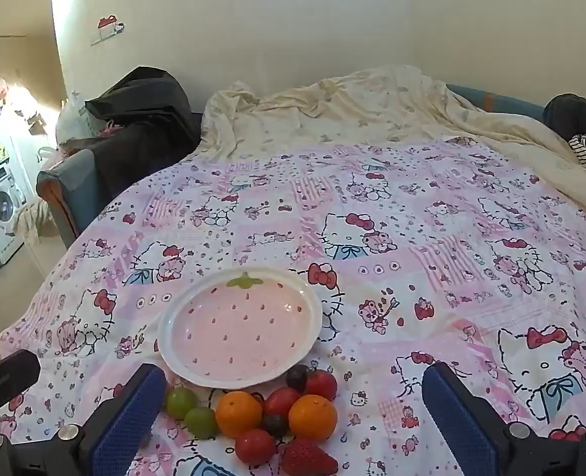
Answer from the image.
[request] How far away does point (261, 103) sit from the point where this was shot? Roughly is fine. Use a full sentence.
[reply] Relative to the camera, point (261, 103) sits at a depth of 149 centimeters.
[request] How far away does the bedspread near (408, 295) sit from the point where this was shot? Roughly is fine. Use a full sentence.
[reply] Relative to the camera, the bedspread near (408, 295) sits at a depth of 36 centimeters.
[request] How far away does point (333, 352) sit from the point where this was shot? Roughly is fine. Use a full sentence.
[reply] Relative to the camera, point (333, 352) sits at a depth of 31 centimeters.
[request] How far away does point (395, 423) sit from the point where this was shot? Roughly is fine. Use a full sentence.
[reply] Relative to the camera, point (395, 423) sits at a depth of 22 centimeters.
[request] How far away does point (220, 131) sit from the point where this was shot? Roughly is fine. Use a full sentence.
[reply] Relative to the camera, point (220, 131) sits at a depth of 131 centimeters.
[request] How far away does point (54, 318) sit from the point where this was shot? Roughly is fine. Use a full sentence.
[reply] Relative to the camera, point (54, 318) sits at a depth of 37 centimeters.
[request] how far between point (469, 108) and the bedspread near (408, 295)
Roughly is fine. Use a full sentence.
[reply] The distance separating point (469, 108) and the bedspread near (408, 295) is roughly 113 centimeters.
